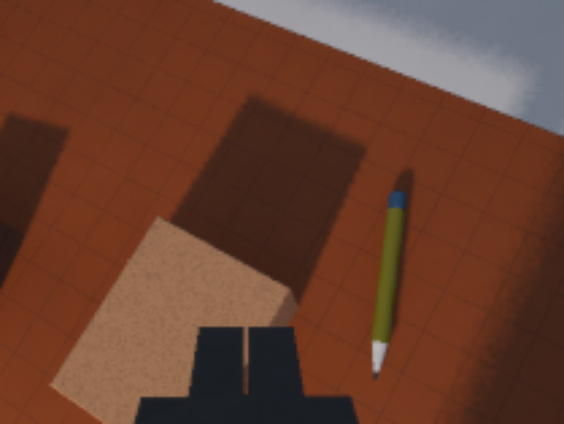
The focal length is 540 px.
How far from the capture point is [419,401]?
34.8 centimetres

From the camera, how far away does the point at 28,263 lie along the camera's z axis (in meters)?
0.41

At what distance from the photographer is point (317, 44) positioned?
44.9 centimetres

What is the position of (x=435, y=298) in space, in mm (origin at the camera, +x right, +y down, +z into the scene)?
(102, 60, 370)

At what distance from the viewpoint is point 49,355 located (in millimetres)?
381

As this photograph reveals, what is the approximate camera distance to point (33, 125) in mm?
451

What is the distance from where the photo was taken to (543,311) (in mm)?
360

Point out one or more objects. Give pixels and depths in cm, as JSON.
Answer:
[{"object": "box", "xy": [165, 322], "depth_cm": 31.6}, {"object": "marker", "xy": [387, 279], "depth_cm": 36.5}]

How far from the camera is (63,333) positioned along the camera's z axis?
0.39 meters

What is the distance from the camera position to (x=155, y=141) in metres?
0.43
